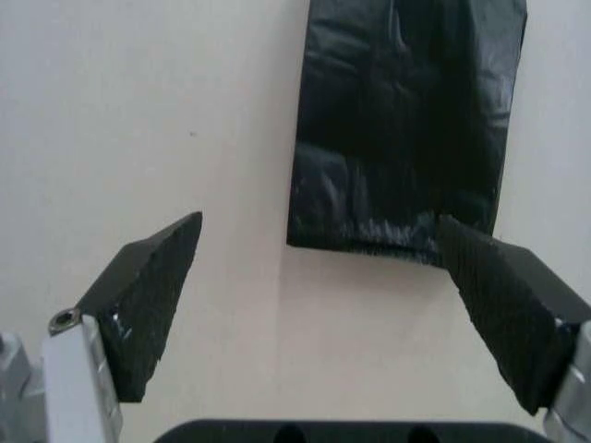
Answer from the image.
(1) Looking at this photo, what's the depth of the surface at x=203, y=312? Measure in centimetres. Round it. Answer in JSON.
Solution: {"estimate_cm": 45}
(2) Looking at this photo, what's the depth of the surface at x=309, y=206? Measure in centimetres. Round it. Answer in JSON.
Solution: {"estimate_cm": 39}
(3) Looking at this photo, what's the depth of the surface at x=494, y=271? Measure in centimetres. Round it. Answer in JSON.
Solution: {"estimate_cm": 9}
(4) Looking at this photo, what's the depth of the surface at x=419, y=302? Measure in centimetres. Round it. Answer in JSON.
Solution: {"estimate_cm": 49}
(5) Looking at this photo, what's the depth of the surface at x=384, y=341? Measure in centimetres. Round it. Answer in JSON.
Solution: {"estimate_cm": 50}
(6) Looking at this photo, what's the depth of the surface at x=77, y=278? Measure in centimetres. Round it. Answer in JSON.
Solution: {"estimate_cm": 42}
